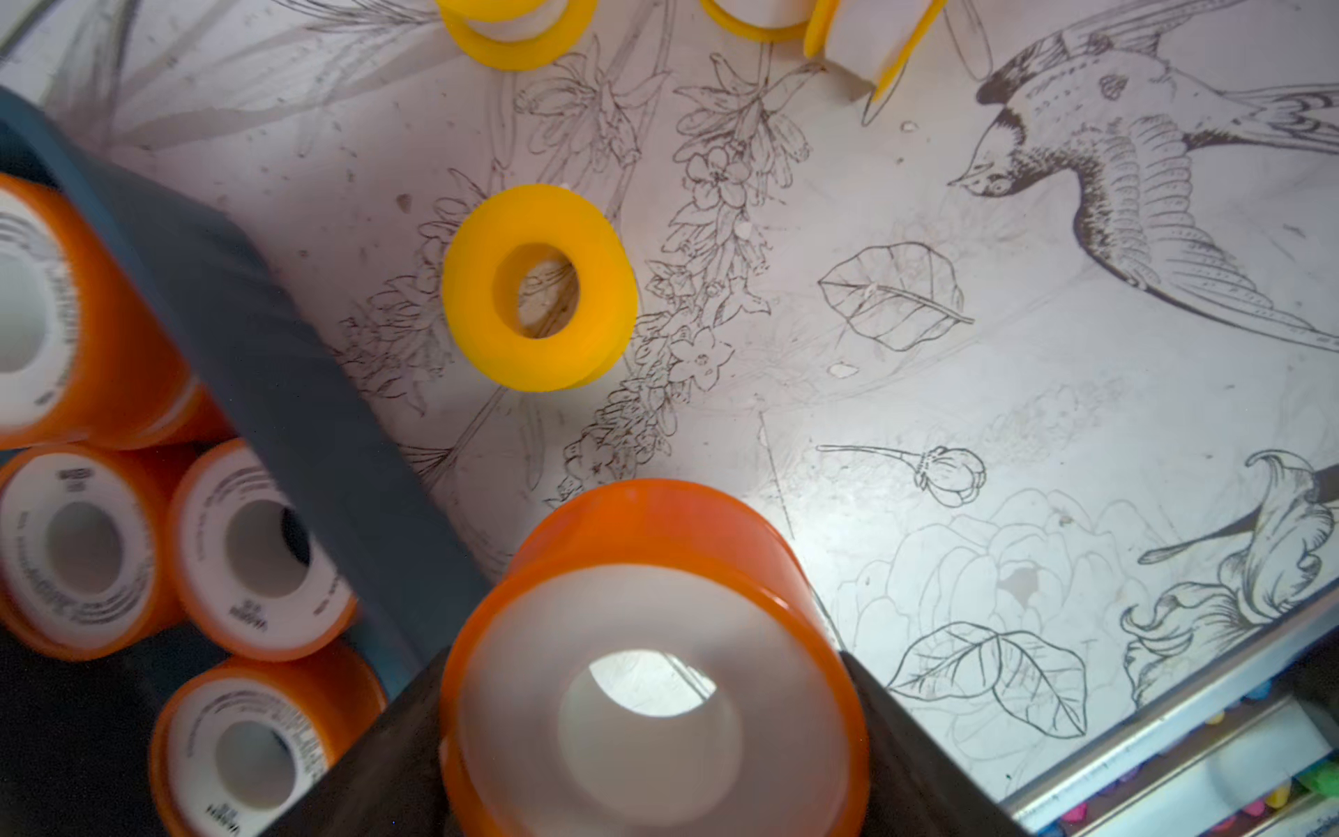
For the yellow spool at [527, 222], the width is 5.7 centimeters.
